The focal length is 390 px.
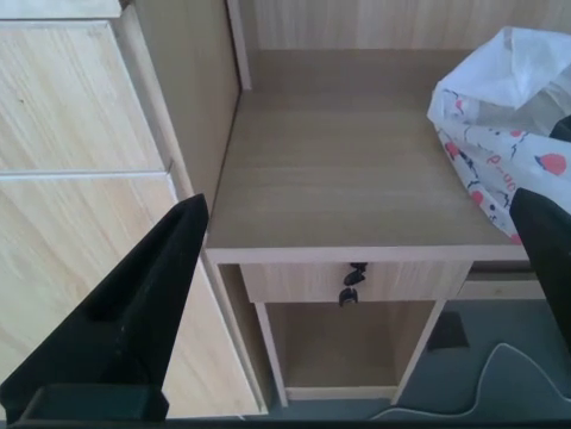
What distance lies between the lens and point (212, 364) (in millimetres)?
704

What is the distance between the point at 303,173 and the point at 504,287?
0.315 meters

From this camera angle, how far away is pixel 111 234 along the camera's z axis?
43.8 centimetres

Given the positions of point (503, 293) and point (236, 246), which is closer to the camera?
point (236, 246)

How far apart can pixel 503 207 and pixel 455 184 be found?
0.249 feet

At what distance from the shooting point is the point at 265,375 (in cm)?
87.5

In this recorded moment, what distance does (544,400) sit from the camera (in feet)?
3.094

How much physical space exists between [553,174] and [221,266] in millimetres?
391

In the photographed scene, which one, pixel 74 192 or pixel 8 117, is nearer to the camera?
pixel 8 117

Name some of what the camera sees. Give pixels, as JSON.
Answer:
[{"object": "bag", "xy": [547, 131]}]

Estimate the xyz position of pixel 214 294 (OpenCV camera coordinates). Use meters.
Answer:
(-0.092, 0.107, 0.524)

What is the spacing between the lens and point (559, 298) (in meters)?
0.096

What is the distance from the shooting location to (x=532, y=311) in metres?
1.095

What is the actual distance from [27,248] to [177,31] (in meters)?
0.299

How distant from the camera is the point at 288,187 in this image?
1.640ft

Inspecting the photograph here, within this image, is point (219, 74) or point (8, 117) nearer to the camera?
point (8, 117)

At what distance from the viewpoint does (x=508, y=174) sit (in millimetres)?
409

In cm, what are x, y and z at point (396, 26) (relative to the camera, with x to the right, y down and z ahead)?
(19.9, -33.4, 68.7)
